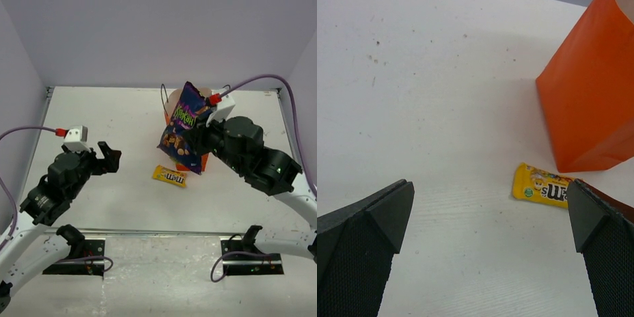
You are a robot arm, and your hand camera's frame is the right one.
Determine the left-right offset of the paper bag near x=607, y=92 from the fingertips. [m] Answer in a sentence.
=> To line the gripper up with the paper bag near x=607, y=92, it needs to move 0.142 m to the right.
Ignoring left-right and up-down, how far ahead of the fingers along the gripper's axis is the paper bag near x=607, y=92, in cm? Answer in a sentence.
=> For the fingertips to be even with the paper bag near x=607, y=92, the arm must advance 20.0 cm.
